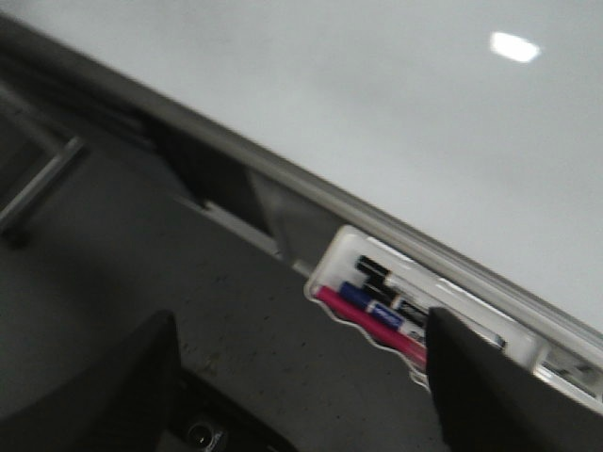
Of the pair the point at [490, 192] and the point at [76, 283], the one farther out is the point at [76, 283].
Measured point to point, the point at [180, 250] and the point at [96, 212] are 28 cm apart.
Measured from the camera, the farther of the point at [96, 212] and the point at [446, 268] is the point at [96, 212].
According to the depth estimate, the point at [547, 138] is 23 cm from the camera.
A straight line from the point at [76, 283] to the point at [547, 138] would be 122 cm long.
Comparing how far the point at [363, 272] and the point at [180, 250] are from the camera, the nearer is the point at [363, 272].
